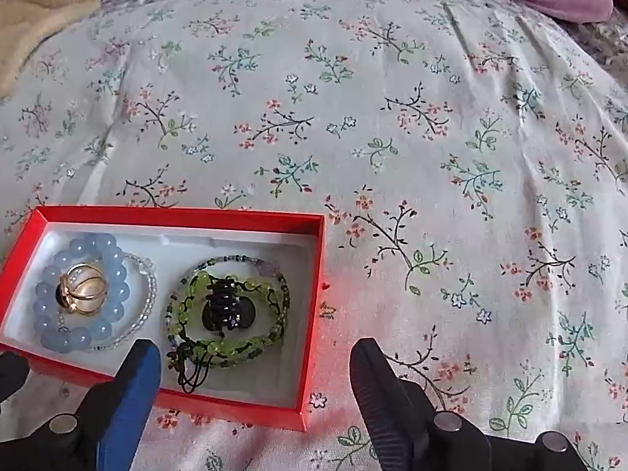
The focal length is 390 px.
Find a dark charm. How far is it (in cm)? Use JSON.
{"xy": [229, 310], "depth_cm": 17.7}
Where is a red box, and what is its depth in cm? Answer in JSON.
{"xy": [135, 216], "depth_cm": 20.8}
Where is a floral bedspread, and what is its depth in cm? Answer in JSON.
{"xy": [544, 245], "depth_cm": 19.9}
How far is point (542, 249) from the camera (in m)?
0.20
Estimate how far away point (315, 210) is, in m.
0.24
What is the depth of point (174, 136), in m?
0.31
